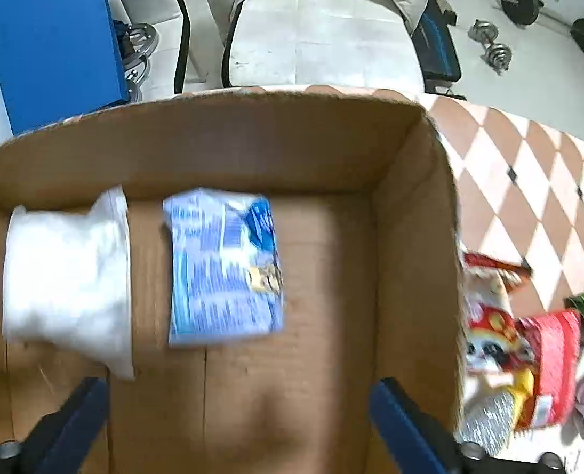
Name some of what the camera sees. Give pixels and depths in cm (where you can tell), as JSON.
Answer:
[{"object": "open cardboard box", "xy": [417, 256], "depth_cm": 16.0}, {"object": "diamond-patterned tablecloth", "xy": [550, 170]}, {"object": "blue printed pack", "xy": [222, 272], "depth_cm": 19.5}, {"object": "white plastic pack", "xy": [64, 282], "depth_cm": 16.9}]

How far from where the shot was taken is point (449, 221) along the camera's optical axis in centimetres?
12.8

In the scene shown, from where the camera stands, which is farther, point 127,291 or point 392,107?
point 127,291

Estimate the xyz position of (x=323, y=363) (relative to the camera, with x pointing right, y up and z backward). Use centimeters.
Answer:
(2.3, -8.5, -21.4)

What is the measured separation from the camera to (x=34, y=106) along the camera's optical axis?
0.514 m

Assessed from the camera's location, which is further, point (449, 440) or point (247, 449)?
point (247, 449)

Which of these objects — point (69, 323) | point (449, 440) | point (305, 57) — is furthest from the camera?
point (305, 57)

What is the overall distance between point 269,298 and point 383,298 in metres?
0.075

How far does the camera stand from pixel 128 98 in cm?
57.5

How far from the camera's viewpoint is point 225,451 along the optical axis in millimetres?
197

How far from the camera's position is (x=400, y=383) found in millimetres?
165

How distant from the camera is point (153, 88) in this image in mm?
604

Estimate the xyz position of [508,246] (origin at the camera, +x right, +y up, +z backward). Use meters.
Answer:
(0.192, 0.000, -0.245)

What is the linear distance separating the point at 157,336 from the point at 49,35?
681 millimetres

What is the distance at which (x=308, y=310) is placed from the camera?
22.0 cm

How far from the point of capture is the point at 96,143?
150 millimetres

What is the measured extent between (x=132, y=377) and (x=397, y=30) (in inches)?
33.37

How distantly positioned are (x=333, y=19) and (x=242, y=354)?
0.756 metres
